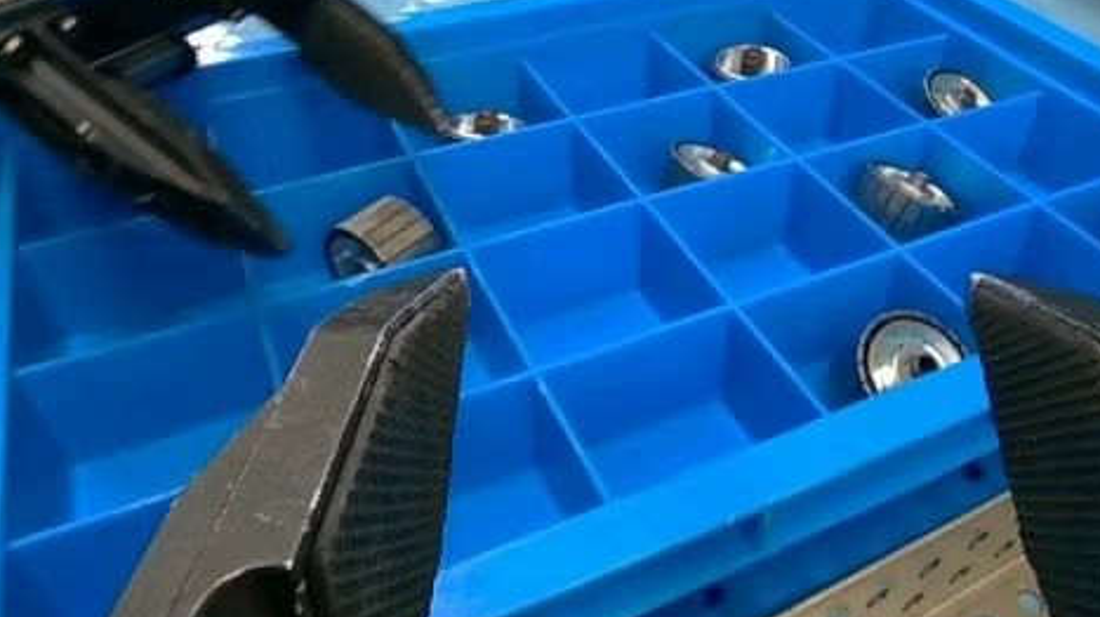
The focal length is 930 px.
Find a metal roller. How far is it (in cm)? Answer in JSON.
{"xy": [389, 234], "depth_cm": 25.6}
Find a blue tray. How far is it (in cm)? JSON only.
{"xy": [776, 483], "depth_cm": 17.3}
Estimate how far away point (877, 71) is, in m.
0.349
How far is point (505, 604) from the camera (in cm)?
15.0
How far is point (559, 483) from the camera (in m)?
0.219
